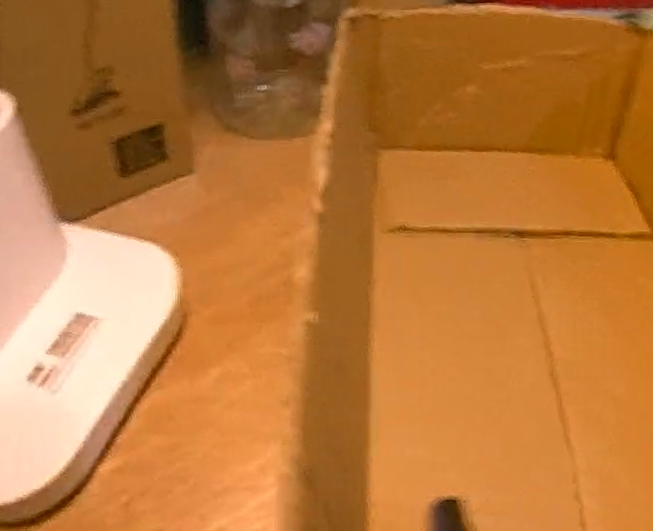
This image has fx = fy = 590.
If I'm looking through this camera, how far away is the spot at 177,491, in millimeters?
138 millimeters.
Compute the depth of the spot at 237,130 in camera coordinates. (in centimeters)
The spot at 237,130 sits about 26.7 centimeters away.
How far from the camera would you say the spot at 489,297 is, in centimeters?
17.8 centimeters.
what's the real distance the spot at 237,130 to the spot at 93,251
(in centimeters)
Close to 10.3 centimeters.
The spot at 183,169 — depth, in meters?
It's about 0.242 meters away.
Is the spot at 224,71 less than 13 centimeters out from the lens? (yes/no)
no
